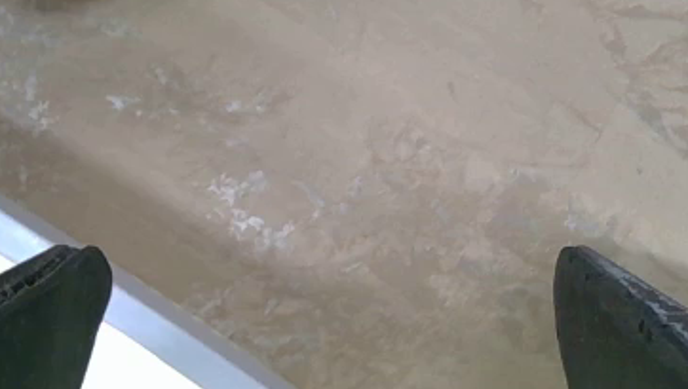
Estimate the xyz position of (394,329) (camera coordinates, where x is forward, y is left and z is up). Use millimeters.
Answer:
(401, -25, -64)

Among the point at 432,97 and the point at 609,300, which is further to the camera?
the point at 432,97

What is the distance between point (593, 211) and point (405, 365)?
0.404 ft

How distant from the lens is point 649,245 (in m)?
0.417

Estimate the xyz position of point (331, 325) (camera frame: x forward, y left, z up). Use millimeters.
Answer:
(398, 5, -62)

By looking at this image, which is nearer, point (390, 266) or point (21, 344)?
point (21, 344)

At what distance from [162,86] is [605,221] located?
233 millimetres

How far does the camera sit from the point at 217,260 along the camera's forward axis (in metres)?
0.396

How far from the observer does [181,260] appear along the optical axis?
395 mm

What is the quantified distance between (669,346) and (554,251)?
324mm

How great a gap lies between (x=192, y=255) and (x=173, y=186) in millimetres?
34

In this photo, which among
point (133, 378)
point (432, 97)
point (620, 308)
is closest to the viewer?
point (620, 308)

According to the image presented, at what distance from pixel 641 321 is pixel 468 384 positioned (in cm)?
30.6

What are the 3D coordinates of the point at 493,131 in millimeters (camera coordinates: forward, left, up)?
(415, -76, 32)

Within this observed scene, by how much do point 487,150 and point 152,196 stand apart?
167 millimetres

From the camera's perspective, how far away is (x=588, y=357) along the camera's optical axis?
128 millimetres

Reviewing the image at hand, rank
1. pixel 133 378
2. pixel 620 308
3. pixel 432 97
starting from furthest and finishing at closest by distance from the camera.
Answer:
pixel 432 97 > pixel 133 378 > pixel 620 308

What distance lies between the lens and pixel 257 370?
0.207m

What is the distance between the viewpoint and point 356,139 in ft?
1.340

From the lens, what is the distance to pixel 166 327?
0.658 feet

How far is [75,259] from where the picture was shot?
0.448ft

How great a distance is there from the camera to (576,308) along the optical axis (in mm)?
134

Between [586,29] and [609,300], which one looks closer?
[609,300]
